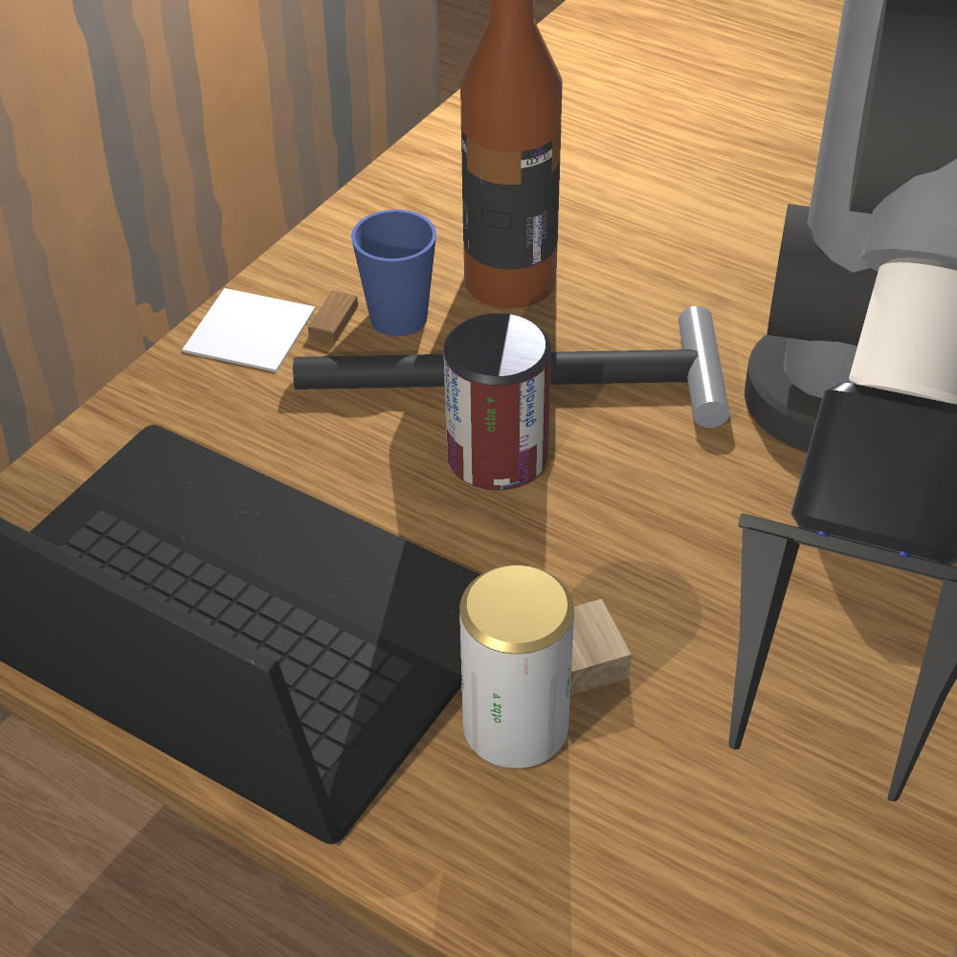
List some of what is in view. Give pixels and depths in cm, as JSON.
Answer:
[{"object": "can", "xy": [497, 400], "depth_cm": 108.9}]

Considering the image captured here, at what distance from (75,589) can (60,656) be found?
5.01 inches

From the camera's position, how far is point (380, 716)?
3.294ft

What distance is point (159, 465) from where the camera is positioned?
1161 millimetres

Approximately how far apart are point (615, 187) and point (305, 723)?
0.626 m

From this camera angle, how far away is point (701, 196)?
140.4 centimetres

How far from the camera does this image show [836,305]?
3.600 feet

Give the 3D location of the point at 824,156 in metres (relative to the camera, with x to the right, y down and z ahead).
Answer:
(0.228, -0.213, 1.062)

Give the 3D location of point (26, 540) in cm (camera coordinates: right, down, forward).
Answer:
(-23.8, 3.3, 84.7)

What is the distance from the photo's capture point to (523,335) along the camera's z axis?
3.634ft

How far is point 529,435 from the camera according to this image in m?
1.123

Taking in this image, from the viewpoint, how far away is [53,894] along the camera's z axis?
1674 mm

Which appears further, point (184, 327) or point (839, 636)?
point (184, 327)

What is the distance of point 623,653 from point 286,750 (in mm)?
255

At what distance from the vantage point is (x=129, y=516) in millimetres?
1126

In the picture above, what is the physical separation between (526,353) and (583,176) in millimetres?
385

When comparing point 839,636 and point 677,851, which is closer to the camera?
point 677,851
